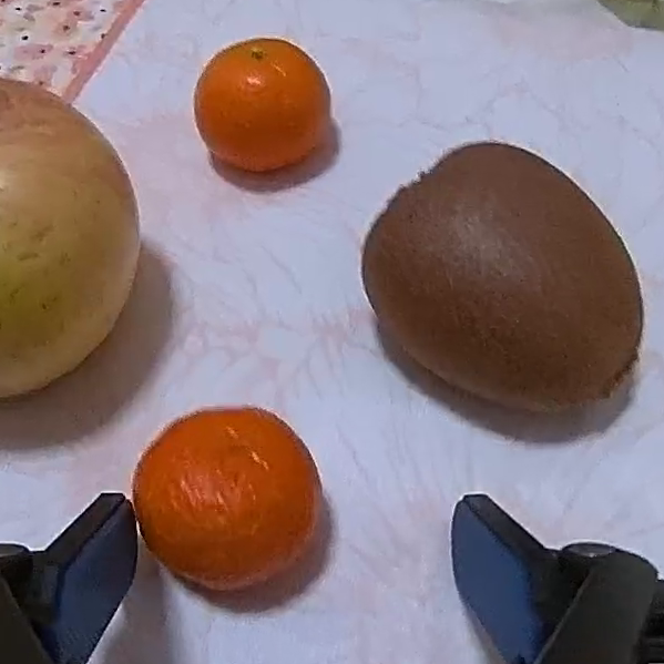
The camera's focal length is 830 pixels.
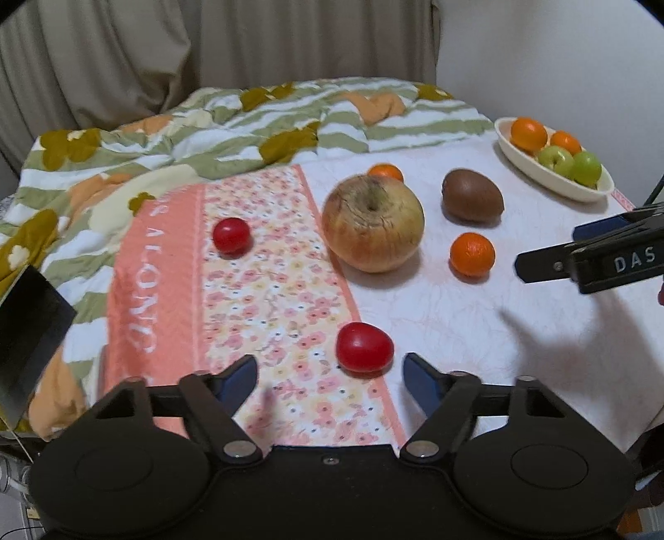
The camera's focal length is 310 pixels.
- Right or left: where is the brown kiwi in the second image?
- right
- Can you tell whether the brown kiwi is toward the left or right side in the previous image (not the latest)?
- right
